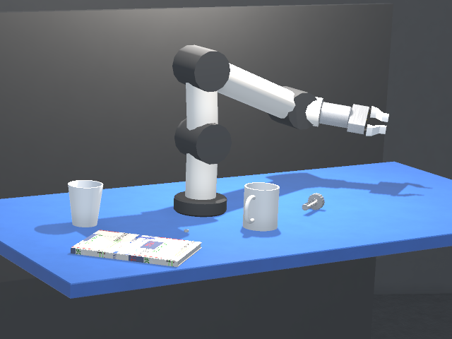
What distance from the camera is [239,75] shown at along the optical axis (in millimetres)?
3354

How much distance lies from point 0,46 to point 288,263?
0.889m

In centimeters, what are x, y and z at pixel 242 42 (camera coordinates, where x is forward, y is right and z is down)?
(374.1, 4.3, -32.7)

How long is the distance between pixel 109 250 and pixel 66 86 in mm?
668

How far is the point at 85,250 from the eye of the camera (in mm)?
2955

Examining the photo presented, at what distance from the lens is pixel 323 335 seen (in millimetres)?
4087

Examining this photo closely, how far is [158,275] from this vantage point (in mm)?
2863

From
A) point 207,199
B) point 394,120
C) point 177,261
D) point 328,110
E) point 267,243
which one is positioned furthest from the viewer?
point 394,120

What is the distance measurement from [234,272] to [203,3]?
2751mm

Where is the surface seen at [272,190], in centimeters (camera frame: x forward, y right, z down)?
(319.6, 10.3, 4.6)

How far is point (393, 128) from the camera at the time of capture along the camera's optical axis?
5827mm

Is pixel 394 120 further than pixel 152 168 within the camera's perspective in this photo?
Yes

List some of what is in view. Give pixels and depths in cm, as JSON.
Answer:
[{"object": "book", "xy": [137, 248], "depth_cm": 298.1}, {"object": "bolt", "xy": [314, 202], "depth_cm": 339.7}]

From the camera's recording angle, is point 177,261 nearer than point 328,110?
Yes

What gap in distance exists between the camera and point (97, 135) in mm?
3570

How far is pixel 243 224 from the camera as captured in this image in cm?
323.4

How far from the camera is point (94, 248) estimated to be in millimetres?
2962

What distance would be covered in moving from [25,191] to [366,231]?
2.760ft
